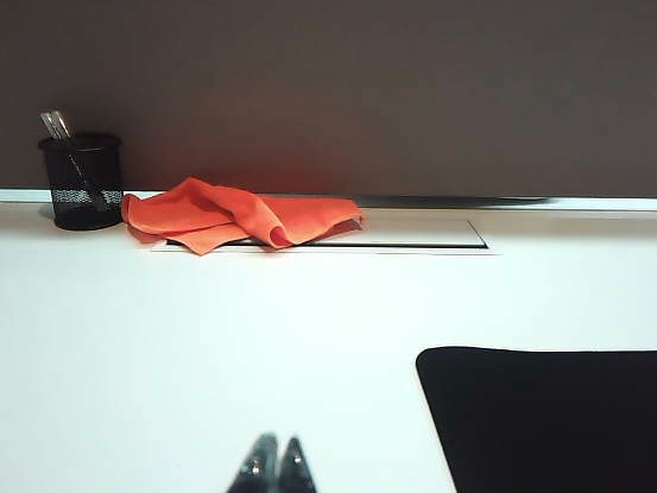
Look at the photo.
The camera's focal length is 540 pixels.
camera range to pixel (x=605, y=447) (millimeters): 340
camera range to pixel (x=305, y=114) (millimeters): 675
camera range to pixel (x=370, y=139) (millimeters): 691
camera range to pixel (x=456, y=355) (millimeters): 427
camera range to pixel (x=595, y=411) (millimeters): 370
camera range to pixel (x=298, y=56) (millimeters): 642
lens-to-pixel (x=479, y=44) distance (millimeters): 640
